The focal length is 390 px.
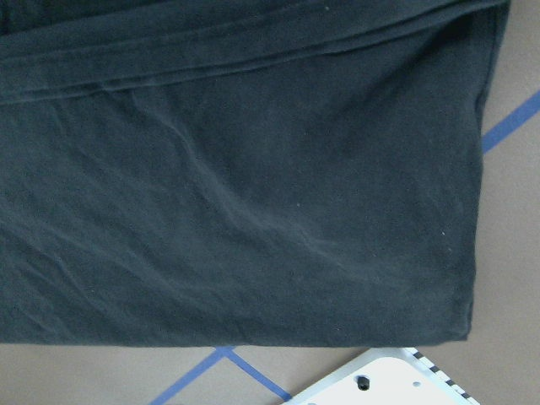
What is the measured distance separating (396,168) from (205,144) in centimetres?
11.8

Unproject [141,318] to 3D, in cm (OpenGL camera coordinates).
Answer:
(-11.2, -10.2, -33.8)

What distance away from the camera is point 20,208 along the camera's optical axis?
304 mm

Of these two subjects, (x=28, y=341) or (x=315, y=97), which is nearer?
(x=315, y=97)

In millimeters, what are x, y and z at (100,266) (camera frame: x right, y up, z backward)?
(-141, -54, -323)

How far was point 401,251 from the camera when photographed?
236mm

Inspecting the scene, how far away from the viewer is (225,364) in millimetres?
352

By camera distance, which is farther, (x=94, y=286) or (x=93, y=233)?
(x=94, y=286)

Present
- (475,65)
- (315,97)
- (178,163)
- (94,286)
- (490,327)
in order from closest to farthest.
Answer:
(475,65), (315,97), (178,163), (490,327), (94,286)

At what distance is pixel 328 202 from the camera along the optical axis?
0.766 feet

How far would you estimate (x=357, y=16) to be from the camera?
196 millimetres

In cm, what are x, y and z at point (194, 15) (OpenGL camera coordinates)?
(-4.3, 10.5, -22.1)

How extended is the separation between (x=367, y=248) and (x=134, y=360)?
26.1 centimetres

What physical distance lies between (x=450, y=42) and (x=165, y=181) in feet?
0.63

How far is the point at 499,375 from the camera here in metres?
0.30

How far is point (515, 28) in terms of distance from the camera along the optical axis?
20.7 cm

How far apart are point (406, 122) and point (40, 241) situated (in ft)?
0.97

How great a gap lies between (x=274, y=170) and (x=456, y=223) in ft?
0.36

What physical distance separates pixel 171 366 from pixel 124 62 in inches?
10.71

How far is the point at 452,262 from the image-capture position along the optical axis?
236mm

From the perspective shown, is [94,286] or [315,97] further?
[94,286]

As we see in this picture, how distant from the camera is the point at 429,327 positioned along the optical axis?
0.900ft

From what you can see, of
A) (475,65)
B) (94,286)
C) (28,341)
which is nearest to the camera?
(475,65)
